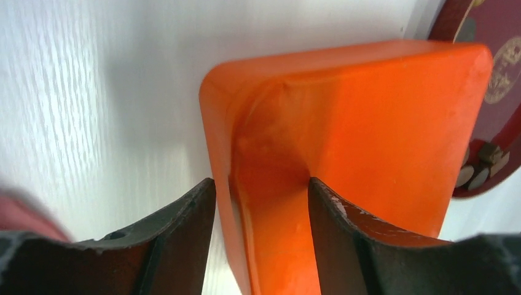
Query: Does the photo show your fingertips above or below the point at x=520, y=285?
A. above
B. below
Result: A
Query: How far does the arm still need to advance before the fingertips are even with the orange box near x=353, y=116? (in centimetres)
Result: 2.0 centimetres.
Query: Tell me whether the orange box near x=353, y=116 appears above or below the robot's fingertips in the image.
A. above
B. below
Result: A
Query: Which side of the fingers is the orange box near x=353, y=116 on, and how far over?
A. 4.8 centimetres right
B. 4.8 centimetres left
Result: A
